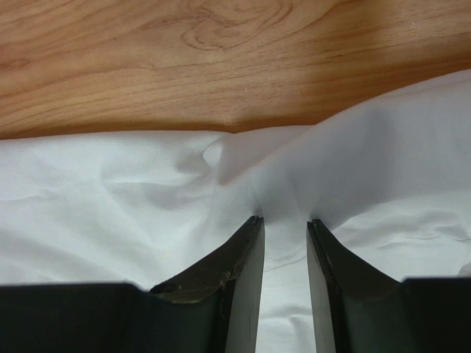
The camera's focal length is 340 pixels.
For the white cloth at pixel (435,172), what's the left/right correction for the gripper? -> Right 6.1 cm.
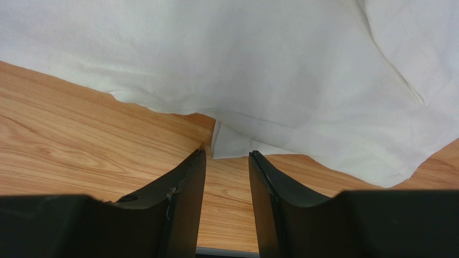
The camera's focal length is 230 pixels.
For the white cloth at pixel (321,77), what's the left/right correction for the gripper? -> Right 5.6 cm.
